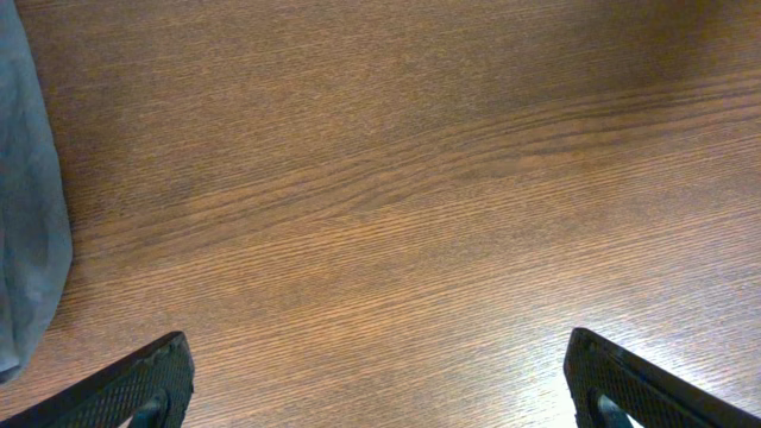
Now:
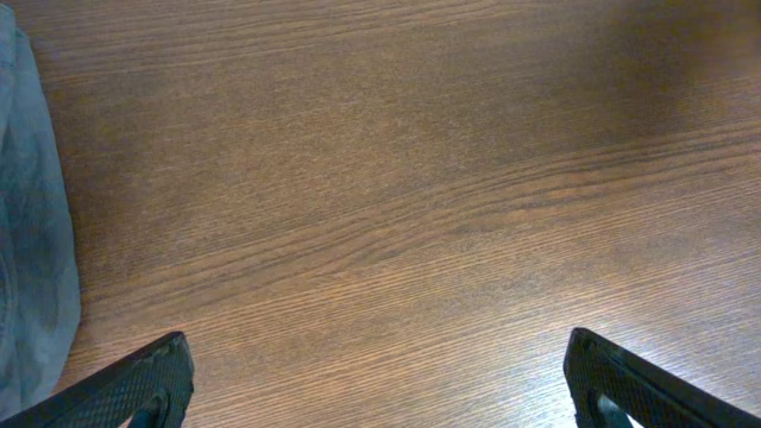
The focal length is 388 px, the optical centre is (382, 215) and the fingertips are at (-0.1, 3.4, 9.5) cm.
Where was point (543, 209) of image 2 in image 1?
[558, 156]
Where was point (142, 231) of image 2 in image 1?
[133, 169]
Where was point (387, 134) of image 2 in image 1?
[394, 71]
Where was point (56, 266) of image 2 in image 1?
[44, 204]
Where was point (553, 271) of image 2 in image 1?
[565, 220]
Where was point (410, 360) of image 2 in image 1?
[414, 307]
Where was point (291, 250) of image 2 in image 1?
[291, 192]
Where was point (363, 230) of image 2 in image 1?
[367, 172]
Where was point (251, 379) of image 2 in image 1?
[250, 323]
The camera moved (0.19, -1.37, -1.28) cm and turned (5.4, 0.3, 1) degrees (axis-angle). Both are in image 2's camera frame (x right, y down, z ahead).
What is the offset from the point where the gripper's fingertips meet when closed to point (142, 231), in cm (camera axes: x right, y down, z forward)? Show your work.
In image 1: (133, 169)
Lens distortion: small
Corrected for the turn = (133, 169) rotated by (-5.4, -0.3, -1) degrees = (131, 210)
Disparity in y = 210 − 231 = -21 px
Pixels from centre = 210 − 215 = -5 px
Depth = (focal length × move down − pixels from centre × move ahead) ÷ disparity = (388 × (-1.37) − (-5) × (-1.28)) ÷ (-21) = (-531.56 − 6.4) ÷ (-21) = -537.96 ÷ (-21) = 25.6 cm
Right of the camera ≈ -16.0 cm
Down from the camera ≈ 1.1 cm
Offset = (right, down, depth) − fingertips = (-16.0, 1.1, 25.6) − (-0.1, 3.4, 9.5) = (-15.9, -2.3, 16.1) cm
Is that point where the fingertips would close? no
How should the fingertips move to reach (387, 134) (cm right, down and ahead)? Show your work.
In image 1: (394, 71)
Lens distortion: small
Corrected for the turn = (394, 71) rotated by (-5.4, -0.3, -1) degrees = (390, 111)
Disparity in y = 111 − 134 = -23 px
Pixels from centre = 111 − 215 = -104 px
Depth = (focal length × move down − pixels from centre × move ahead) ÷ disparity = (388 × (-1.37) − (-104) × (-1.28)) ÷ (-23) = (-531.56 − 133.12) ÷ (-23) = -664.68 ÷ (-23) = 28.9 cm
Right of the camera = (x − centre x) × depth ÷ focal length = (387 − 382) × 28.9 ÷ 388 = 0.4 cm
Down from the camera = (y − centre y) × depth ÷ focal length = (134 − 215) × 28.9 ÷ 388 = -6.0 cm
Offset = (right, down, depth) − fingertips = (0.4, -6.0, 28.9) − (-0.1, 3.4, 9.5) = (0.5, -9.4, 19.4) cm
Is that point where the fingertips would close? no
